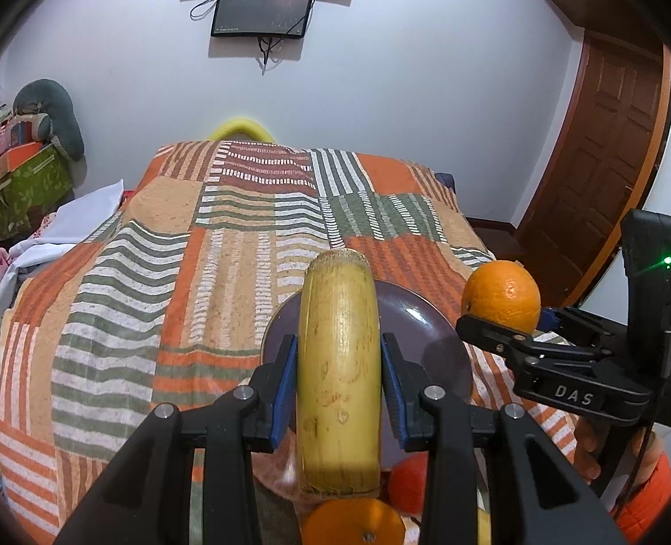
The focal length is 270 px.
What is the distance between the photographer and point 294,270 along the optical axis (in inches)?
12.32

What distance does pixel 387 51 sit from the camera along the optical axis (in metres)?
0.947

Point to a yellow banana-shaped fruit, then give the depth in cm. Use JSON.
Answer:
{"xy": [339, 367], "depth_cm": 9.4}

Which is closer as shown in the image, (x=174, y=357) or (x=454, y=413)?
(x=454, y=413)

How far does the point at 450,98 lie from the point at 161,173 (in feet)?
4.730

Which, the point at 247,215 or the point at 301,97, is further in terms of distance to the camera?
the point at 301,97

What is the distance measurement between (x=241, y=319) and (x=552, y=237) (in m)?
2.153

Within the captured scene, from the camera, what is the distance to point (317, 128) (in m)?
1.173

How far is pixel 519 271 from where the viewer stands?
15.4 centimetres

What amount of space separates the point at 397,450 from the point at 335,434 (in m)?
0.132

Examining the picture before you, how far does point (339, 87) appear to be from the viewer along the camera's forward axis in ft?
3.442

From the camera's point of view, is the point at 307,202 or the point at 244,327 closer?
the point at 244,327

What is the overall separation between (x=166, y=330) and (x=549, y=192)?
2288 mm

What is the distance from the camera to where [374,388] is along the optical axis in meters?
0.095

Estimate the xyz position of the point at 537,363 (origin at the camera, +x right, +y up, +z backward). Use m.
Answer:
(0.094, -0.043, -0.096)

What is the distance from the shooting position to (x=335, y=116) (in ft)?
3.777

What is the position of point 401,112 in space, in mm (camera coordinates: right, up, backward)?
(336, 822, -1190)

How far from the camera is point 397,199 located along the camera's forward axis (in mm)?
478
